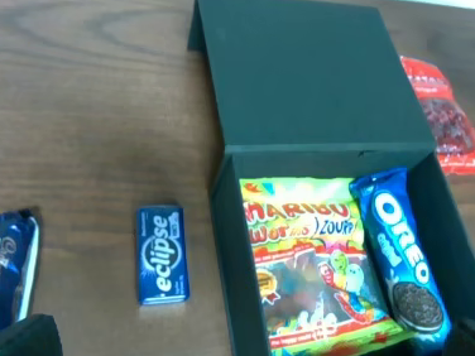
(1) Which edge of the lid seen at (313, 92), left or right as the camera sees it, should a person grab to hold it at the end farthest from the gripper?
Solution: right
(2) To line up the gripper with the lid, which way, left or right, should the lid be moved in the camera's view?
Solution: left
